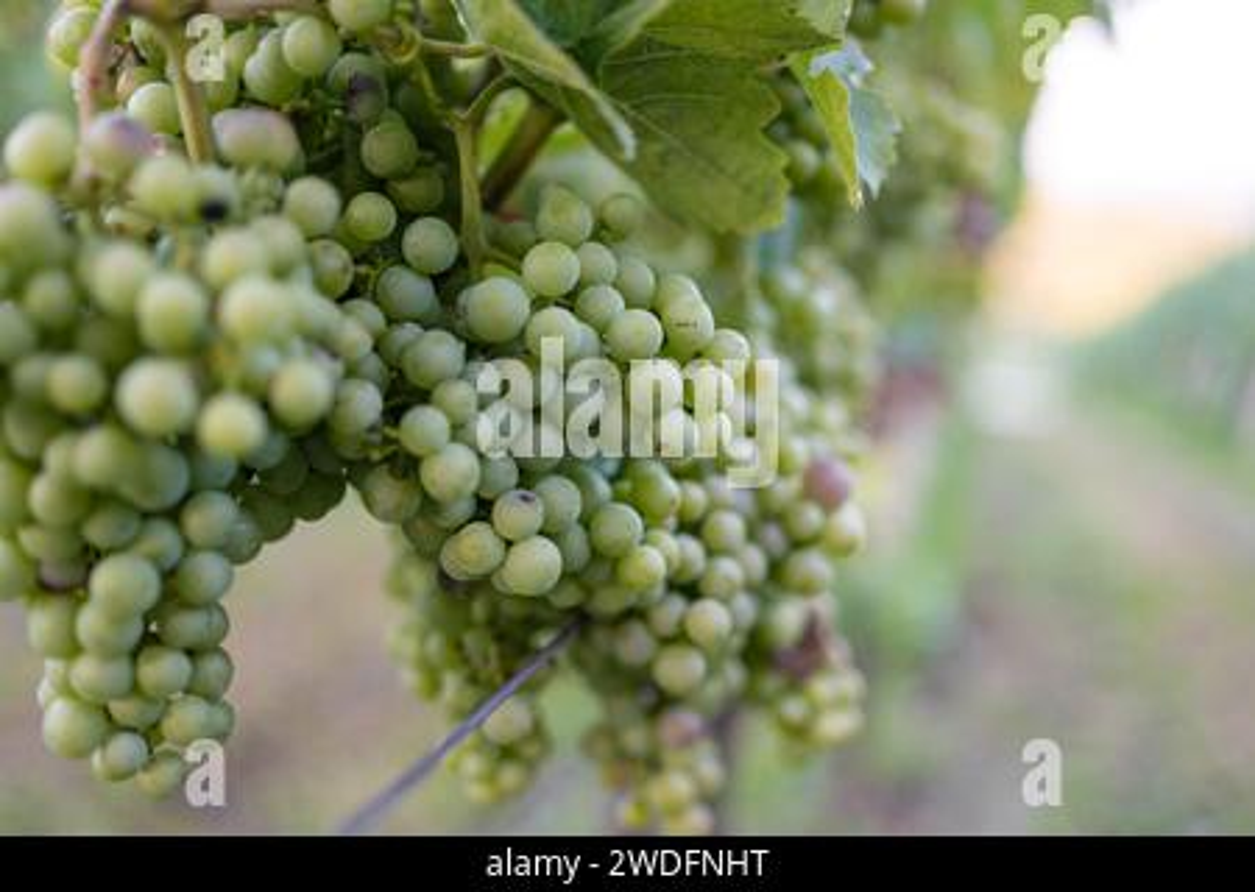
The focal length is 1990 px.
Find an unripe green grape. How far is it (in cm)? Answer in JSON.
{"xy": [174, 313], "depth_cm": 30.4}
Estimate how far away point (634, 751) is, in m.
0.509
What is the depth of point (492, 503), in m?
0.372
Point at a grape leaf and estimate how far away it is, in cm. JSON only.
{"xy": [698, 135], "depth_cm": 39.6}
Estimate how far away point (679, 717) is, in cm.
49.5
